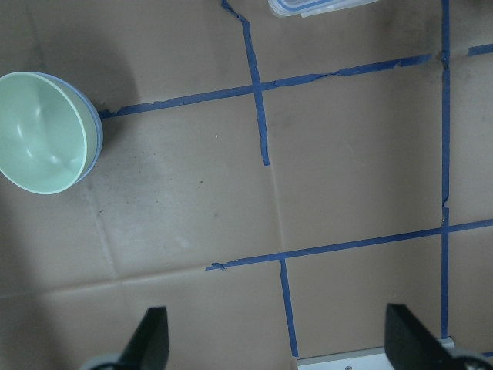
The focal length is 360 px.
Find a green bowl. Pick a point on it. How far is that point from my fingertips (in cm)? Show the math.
Where the fingertips would meet: at (275, 316), depth ≈ 16.0 cm
Green bowl: at (50, 123), depth ≈ 44.6 cm
Forward = object depth - fingertip depth = 44.6 - 16.0 = 28.6 cm
Right of the fingertips ≈ -26.3 cm
Down from the fingertips ≈ -13.4 cm
Distance = √(forward² + right² + down²) = √(28.6² + (-26.3)² + (-13.4)²) = 41.1 cm
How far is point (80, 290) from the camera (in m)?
0.529
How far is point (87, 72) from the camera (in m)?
0.438
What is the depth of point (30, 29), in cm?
42.3
